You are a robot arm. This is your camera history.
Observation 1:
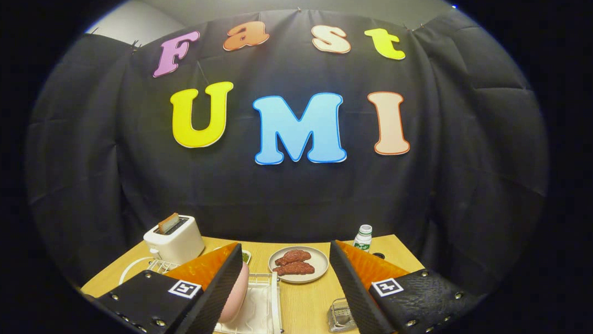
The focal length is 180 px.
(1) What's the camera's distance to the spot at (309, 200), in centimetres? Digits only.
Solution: 69.4
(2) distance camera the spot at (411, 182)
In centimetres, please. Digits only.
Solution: 68.0
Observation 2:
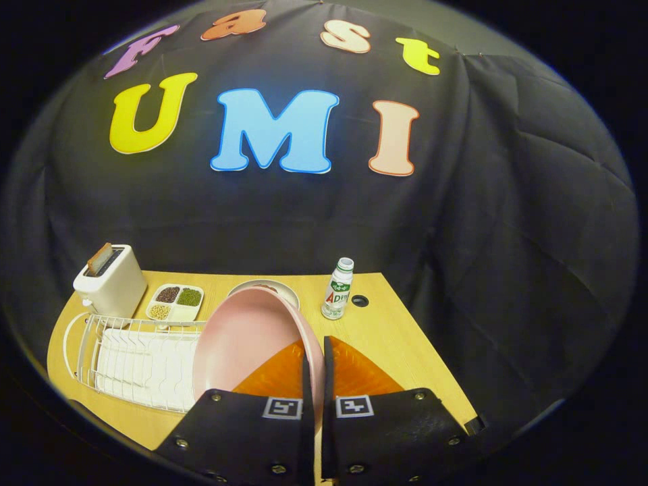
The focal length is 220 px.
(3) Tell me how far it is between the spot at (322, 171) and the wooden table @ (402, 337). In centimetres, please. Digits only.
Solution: 58.0
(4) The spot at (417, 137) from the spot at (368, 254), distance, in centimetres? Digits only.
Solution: 51.9
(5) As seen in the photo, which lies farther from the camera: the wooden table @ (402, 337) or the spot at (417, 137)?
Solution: spot at (417, 137)
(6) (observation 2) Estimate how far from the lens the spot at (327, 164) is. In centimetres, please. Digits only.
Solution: 61.3
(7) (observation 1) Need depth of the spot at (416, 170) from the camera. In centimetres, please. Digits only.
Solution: 67.2
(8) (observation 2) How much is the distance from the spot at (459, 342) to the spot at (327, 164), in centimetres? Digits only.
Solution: 88.2
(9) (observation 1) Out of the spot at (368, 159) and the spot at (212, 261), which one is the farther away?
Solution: spot at (368, 159)
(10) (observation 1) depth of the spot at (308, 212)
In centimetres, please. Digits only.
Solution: 70.0
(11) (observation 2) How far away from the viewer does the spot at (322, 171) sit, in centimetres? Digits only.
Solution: 62.2
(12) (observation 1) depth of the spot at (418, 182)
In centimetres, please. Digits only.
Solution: 68.0
